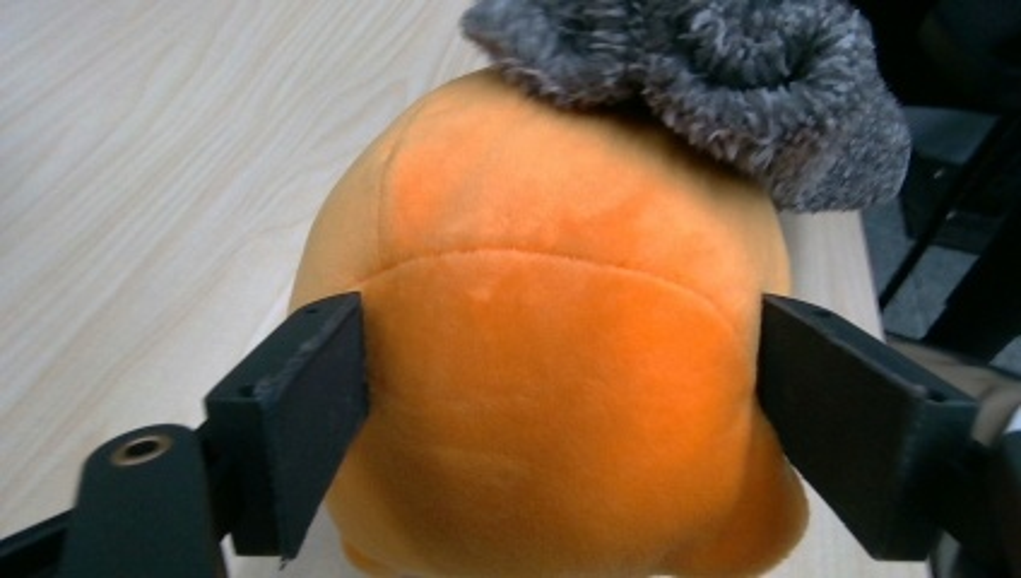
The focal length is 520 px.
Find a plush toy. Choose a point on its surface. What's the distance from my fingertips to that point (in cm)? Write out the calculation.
Where the fingertips would meet: at (555, 323), depth ≈ 11.4 cm
Plush toy: at (547, 229), depth ≈ 7.9 cm
Ahead = object depth - fingertip depth = 7.9 - 11.4 = -3.5 cm
Right of the fingertips ≈ -0.4 cm
Down from the fingertips ≈ -1.6 cm
Distance = √(ahead² + right² + down²) = √((-3.5)² + (-0.4)² + (-1.6)²) = 3.9 cm
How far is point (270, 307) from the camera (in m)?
0.197
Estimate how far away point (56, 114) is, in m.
0.256
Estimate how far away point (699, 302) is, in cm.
8.0
